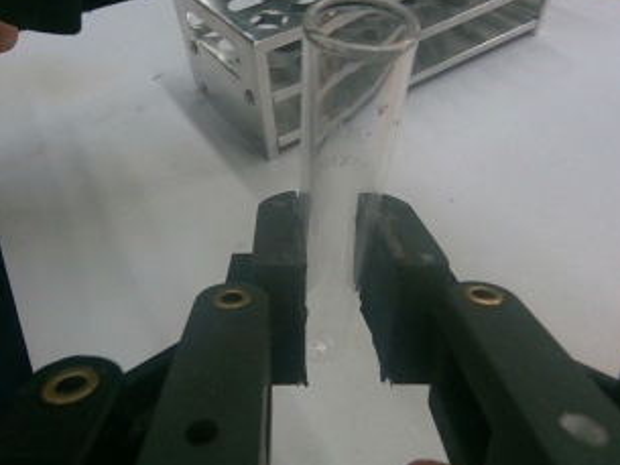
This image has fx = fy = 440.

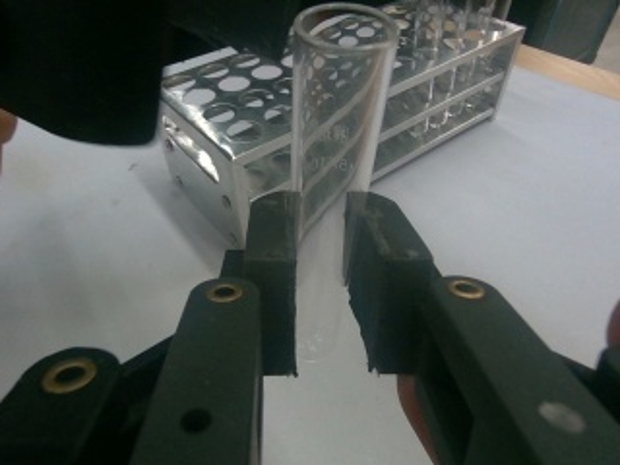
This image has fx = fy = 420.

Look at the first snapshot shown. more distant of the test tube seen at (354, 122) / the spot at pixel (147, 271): the spot at pixel (147, 271)
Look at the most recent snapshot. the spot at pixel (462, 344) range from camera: 62 millimeters
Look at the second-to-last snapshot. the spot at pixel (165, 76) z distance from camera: 328 millimeters
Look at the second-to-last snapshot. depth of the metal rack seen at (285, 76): 238 millimeters
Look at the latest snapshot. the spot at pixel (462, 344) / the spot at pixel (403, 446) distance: 135 millimeters
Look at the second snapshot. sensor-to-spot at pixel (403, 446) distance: 175 millimeters
